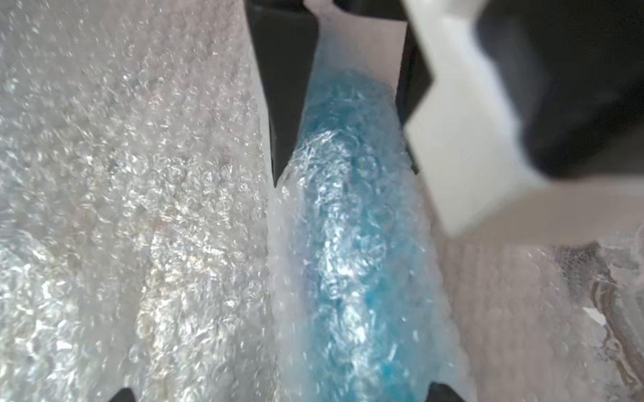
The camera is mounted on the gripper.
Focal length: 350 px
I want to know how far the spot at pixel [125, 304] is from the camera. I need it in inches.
Approx. 6.0 inches.
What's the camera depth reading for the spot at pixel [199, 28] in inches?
Approx. 9.0 inches.
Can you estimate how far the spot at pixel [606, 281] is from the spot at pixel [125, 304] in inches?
Approx. 10.2 inches.
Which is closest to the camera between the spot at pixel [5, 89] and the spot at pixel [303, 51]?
The spot at pixel [303, 51].
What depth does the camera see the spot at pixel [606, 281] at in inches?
Approx. 8.6 inches.
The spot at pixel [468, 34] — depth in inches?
Approx. 2.2 inches.
